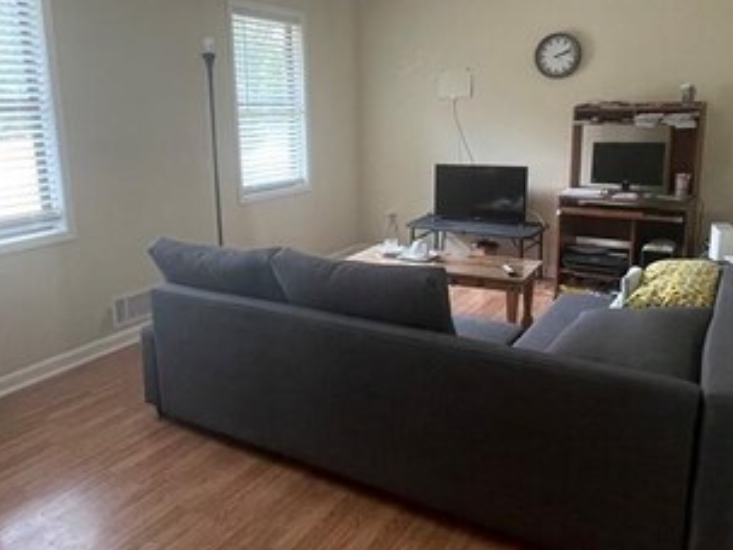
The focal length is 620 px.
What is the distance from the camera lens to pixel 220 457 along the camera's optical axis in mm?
2529

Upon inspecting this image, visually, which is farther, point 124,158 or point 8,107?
point 124,158

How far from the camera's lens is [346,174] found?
5531 millimetres

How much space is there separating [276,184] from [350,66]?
1.43 metres

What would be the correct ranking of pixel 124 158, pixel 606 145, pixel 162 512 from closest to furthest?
pixel 162 512 → pixel 124 158 → pixel 606 145

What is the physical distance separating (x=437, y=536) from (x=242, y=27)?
11.7 feet

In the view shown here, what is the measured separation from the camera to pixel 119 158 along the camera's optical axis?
137 inches

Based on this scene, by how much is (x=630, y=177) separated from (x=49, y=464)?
3.90 meters

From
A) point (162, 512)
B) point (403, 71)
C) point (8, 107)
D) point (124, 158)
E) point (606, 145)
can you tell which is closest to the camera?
point (162, 512)

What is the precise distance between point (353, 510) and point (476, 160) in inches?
140

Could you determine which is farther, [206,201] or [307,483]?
[206,201]

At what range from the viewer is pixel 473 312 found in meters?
4.23

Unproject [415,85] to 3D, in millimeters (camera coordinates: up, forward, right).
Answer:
(1642, 5266, 403)

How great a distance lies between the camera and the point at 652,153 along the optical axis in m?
4.28

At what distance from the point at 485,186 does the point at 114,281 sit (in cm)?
281

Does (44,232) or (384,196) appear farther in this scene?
(384,196)

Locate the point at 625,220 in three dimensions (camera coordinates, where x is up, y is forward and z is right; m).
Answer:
(0.40, 4.44, 1.78)

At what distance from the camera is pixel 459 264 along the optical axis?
12.0 ft

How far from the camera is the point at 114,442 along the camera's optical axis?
2.62 metres

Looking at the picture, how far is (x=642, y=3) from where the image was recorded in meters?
4.28

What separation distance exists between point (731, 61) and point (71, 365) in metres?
4.51

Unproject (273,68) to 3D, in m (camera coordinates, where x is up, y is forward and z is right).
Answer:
(1.58, 4.60, -0.72)

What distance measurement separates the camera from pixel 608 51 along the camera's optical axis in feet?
14.7
